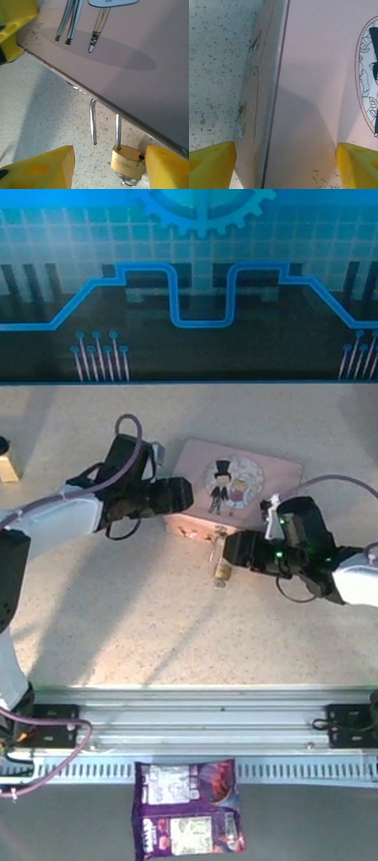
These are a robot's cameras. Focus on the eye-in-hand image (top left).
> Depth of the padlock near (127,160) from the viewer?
12.8 cm
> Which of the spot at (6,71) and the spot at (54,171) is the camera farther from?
The spot at (6,71)
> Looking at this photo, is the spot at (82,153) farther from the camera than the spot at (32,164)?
Yes
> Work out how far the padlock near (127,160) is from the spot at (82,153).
8.8 cm
